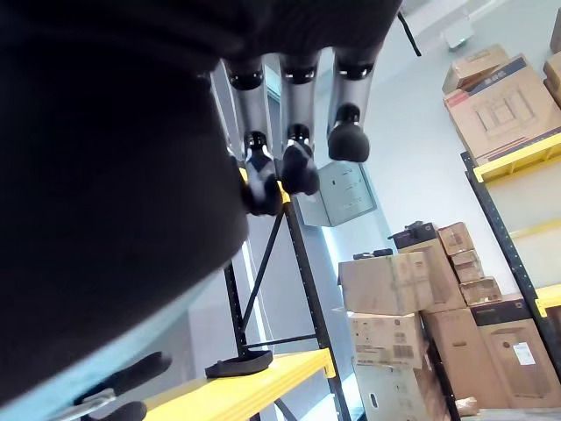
What distance is the spot at (221,263) from the camera at?

0.133m, roughly.

What distance is the spot at (139,50) from the camera at?

0.099m, roughly.

What distance is the spot at (240,199) from the camera at?

0.145m, roughly.

What distance is the spot at (49,98) from the camera at?

0.094m, roughly.

What distance is the spot at (46,297) from the camera at?

0.091m, roughly.

What distance is the spot at (38,402) from the camera at?

0.114m, roughly.

